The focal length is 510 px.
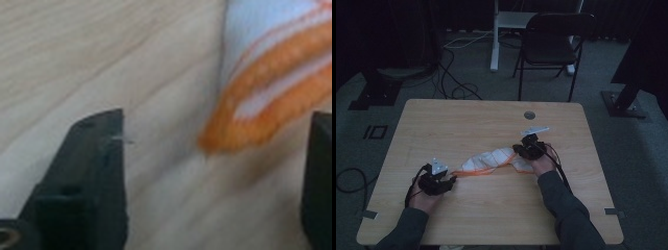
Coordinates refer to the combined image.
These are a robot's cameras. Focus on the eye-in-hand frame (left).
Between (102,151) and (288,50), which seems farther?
(288,50)

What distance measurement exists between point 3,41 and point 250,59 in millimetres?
66

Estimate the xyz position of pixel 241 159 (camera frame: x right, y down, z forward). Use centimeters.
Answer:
(1.7, 0.8, 11.6)

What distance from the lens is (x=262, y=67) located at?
0.341 ft

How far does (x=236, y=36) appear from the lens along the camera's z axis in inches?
4.68

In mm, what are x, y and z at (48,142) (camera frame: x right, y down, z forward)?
(-28, 4, 120)

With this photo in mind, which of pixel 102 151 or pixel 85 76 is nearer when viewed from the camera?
pixel 102 151

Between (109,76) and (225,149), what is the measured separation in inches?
1.36

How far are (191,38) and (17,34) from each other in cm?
4.6

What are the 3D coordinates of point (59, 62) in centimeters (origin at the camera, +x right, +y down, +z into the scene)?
(-2.7, -1.6, 13.0)

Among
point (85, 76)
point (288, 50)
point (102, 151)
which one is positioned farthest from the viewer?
point (85, 76)

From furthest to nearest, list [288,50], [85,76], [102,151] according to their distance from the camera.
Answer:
[85,76]
[288,50]
[102,151]

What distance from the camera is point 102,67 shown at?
12.9cm

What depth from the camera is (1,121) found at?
0.12 m

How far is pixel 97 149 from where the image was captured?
85 millimetres

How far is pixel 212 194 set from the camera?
0.370ft

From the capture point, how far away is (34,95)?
12.6cm

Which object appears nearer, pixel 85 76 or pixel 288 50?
pixel 288 50

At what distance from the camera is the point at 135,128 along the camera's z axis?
4.76 inches

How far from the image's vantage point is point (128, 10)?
137 millimetres

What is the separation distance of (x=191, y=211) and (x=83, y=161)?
38 millimetres
